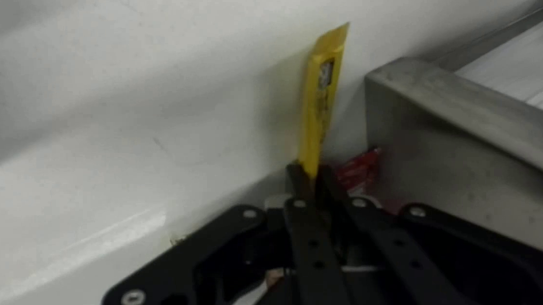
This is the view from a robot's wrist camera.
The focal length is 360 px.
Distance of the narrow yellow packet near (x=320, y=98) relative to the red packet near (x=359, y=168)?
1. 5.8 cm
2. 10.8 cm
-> 1
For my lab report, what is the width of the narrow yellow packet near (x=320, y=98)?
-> 1.5 cm
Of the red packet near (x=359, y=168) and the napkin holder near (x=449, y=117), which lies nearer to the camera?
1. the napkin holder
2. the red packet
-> 1
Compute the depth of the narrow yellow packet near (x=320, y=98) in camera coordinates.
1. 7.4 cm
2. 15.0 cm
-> 2
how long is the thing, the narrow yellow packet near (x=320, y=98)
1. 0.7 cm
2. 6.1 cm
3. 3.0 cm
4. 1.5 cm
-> 2
